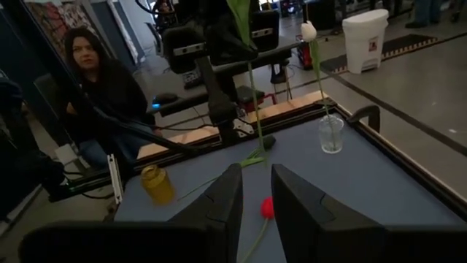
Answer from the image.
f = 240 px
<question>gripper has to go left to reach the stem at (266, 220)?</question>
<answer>No.</answer>
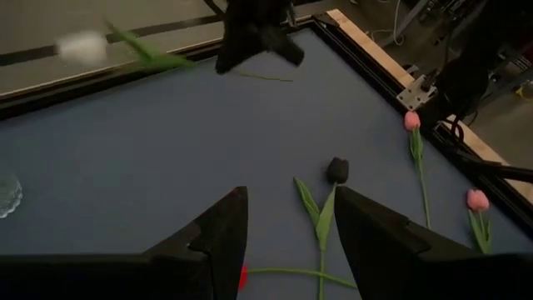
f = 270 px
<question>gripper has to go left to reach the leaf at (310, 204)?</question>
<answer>No.</answer>
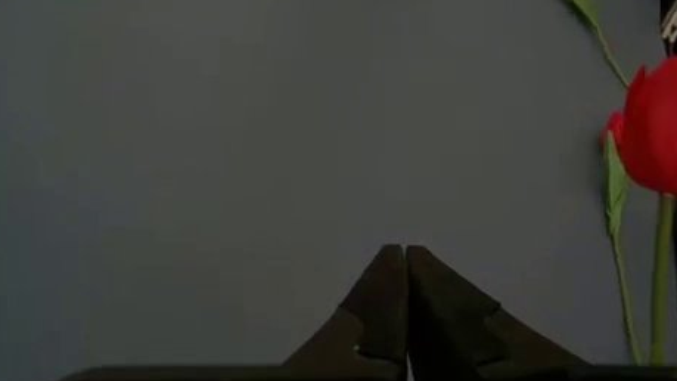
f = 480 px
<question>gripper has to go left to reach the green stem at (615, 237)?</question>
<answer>No.</answer>
